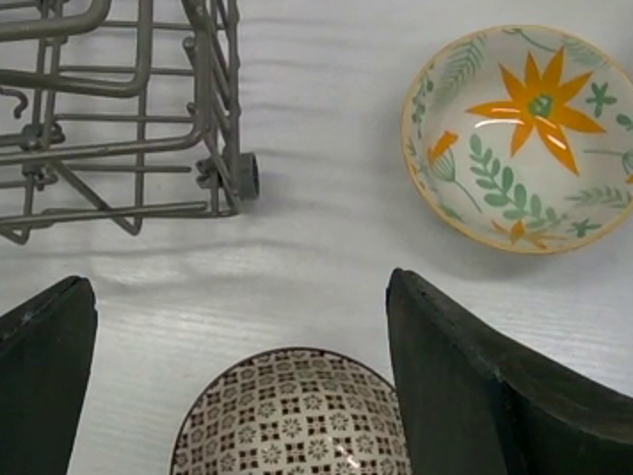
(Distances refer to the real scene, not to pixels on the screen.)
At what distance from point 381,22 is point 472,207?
130mm

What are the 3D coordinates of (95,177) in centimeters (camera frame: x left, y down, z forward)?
(12.6, -3.4, 38.9)

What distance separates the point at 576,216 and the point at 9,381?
1.038 ft

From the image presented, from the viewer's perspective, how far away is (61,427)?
122 mm

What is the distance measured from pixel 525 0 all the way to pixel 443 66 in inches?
3.99

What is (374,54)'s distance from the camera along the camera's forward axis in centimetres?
42.2

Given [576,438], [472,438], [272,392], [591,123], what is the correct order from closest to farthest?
1. [576,438]
2. [472,438]
3. [272,392]
4. [591,123]

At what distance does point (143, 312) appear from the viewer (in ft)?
1.279

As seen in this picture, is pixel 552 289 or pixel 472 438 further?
pixel 552 289

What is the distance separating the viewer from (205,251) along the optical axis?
397mm

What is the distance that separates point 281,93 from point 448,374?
33.6cm

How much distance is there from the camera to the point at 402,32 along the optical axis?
425 mm

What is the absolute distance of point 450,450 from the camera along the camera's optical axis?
10.3cm

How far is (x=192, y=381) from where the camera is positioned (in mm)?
380

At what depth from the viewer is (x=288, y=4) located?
433mm

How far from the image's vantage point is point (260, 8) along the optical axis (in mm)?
434

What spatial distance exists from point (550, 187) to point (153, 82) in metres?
0.227

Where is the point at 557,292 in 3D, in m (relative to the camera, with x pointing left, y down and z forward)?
(-0.127, 0.029, 0.384)

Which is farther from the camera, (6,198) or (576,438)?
(6,198)

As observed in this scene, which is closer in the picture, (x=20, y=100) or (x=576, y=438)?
(x=576, y=438)

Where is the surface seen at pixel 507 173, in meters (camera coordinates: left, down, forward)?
(-0.104, -0.035, 0.392)

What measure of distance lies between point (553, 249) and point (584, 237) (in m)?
0.016

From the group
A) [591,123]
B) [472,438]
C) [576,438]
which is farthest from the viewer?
[591,123]
